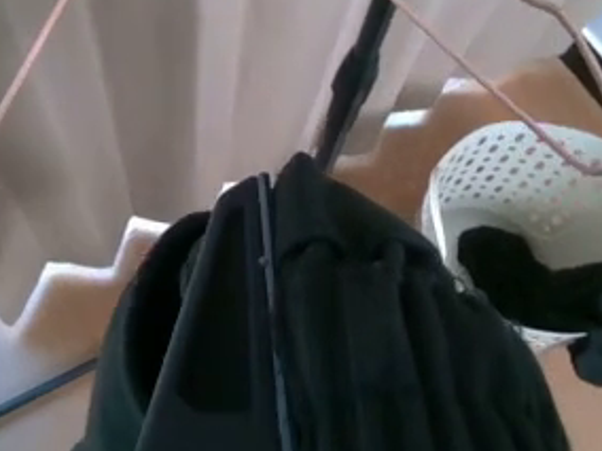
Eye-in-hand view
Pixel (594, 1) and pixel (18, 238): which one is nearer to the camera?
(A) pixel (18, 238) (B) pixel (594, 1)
A

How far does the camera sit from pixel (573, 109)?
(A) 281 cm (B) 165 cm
B

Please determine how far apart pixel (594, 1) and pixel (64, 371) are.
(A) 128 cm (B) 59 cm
A

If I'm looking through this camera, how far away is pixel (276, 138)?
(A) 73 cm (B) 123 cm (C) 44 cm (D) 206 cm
B

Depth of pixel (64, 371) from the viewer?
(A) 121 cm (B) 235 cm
A

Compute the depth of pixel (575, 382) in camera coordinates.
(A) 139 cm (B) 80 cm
A

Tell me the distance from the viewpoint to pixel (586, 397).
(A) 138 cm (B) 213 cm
A

